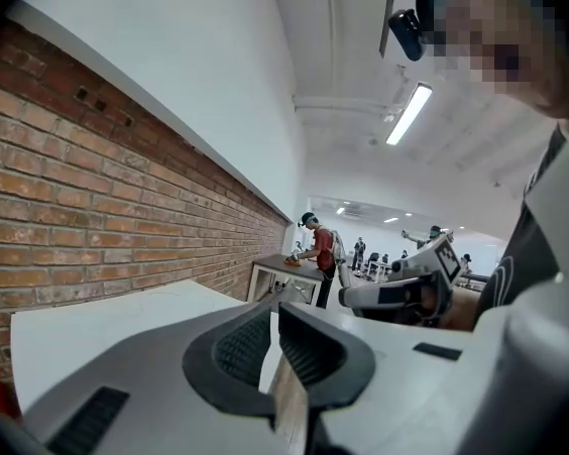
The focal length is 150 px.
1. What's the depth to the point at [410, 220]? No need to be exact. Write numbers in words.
Four hundred fifty-two centimetres.
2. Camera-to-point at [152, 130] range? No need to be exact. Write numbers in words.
Forty-one centimetres.
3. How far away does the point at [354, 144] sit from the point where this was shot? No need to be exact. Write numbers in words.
Two hundred eighty-two centimetres.
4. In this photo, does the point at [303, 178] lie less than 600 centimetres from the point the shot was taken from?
Yes.
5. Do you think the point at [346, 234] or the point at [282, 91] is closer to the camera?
The point at [282, 91].
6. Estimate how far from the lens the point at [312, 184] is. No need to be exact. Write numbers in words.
Three hundred thirty centimetres.
